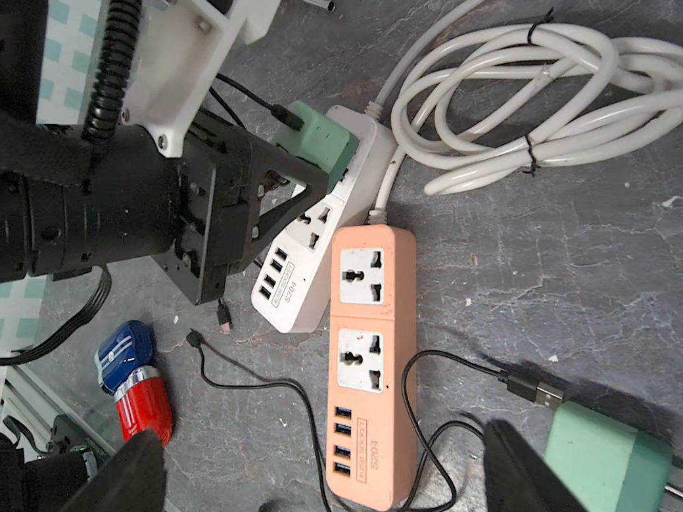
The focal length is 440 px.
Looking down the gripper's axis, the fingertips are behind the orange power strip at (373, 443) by 12 cm.
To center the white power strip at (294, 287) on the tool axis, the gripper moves 2 cm to the left and 10 cm down.
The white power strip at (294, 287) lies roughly 23 cm from the fingertips.
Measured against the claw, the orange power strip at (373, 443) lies right.
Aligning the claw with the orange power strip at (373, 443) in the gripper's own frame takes 3 cm to the right and 15 cm down.
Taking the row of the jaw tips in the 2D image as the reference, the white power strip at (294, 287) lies above it.
